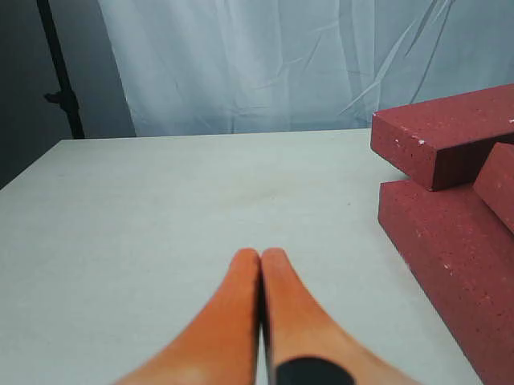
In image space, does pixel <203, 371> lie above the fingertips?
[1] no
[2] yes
[1] no
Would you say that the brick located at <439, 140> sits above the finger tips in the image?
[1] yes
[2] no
[1] yes
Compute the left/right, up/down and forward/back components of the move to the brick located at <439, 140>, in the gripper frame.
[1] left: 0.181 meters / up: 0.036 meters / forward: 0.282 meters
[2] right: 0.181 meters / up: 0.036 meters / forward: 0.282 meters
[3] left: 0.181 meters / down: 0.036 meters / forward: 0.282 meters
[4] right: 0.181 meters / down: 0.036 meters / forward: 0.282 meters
[4] right: 0.181 meters / down: 0.036 meters / forward: 0.282 meters
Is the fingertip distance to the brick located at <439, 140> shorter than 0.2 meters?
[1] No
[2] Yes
[1] No
